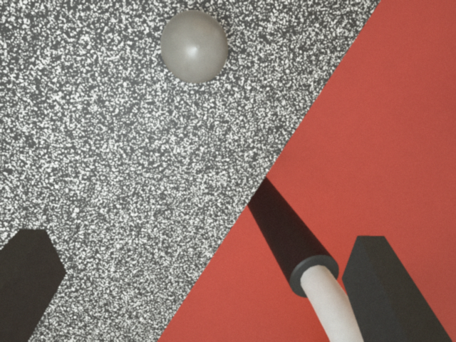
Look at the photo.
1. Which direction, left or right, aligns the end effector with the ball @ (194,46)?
Left
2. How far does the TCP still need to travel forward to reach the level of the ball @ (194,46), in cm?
22.9 cm
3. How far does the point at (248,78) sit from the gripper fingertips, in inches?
12.1 in
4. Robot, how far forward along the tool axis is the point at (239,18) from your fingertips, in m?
0.318 m
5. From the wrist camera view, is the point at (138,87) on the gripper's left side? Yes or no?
Yes
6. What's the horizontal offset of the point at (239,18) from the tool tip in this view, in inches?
0.7 in right
